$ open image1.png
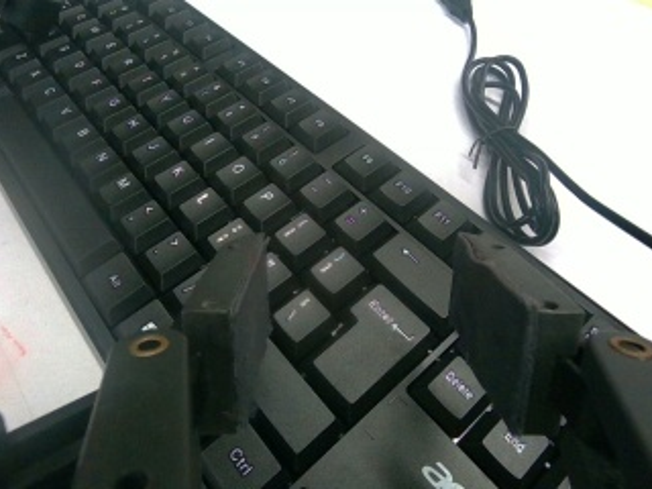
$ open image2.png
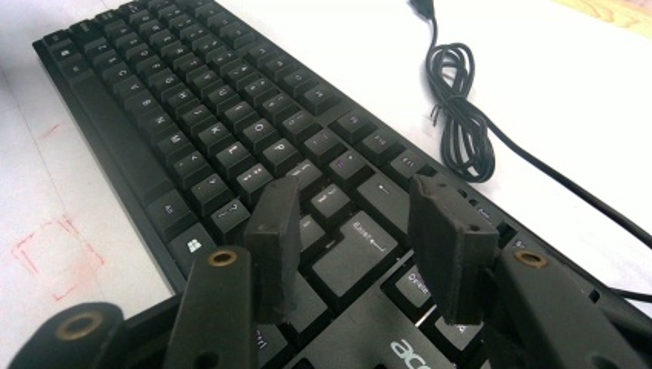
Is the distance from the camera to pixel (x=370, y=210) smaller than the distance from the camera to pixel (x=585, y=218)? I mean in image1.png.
Yes
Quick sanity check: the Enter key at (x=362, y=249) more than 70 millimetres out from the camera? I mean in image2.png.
Yes
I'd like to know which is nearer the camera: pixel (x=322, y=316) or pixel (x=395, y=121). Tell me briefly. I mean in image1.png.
Looks like pixel (x=322, y=316).
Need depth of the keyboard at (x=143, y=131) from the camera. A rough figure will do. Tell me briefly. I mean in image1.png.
Around 184 millimetres.
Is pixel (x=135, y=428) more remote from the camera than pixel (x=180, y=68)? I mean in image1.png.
No
